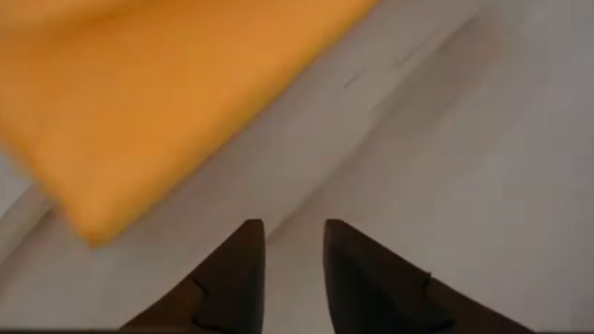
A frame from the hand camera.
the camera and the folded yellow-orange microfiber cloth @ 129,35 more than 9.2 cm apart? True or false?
True.
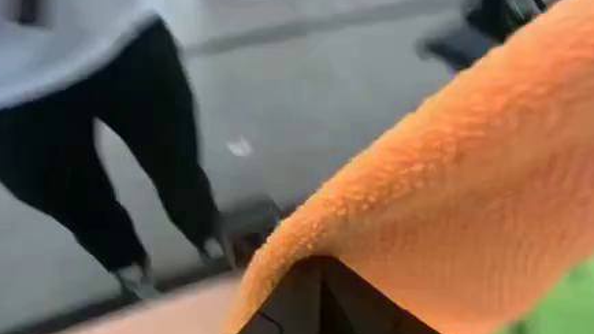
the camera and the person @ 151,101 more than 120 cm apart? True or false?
False.
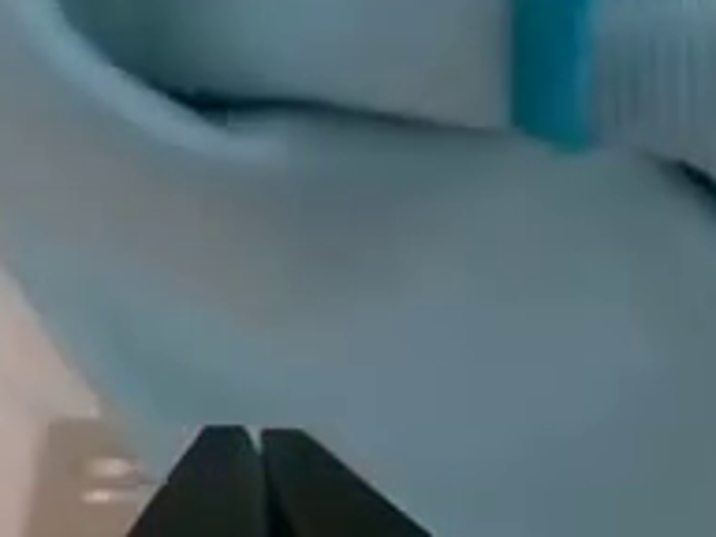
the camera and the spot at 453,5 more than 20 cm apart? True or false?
False.
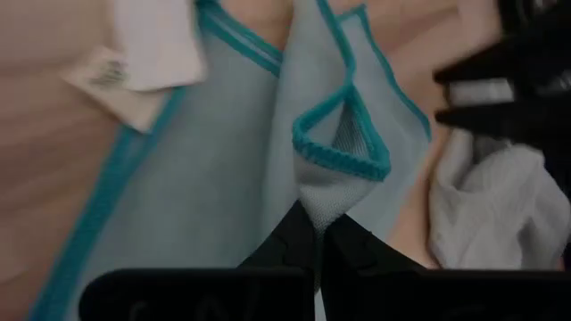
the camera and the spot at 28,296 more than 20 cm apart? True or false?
False.
